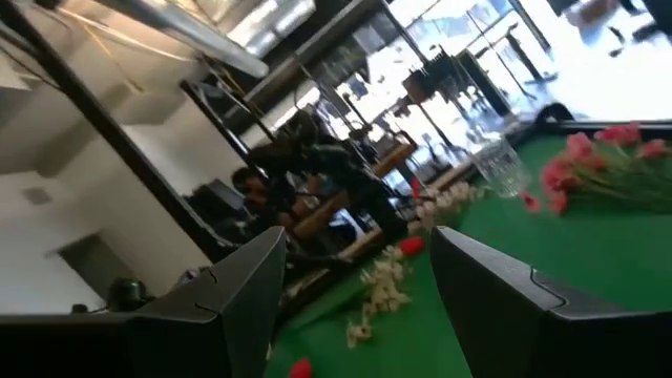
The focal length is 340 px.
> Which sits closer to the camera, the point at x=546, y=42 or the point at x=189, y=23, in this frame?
point at x=189, y=23
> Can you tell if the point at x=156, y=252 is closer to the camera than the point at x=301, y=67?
yep
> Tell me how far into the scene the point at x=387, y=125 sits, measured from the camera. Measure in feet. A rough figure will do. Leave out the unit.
15
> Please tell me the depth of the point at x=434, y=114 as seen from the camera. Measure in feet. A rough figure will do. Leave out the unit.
14
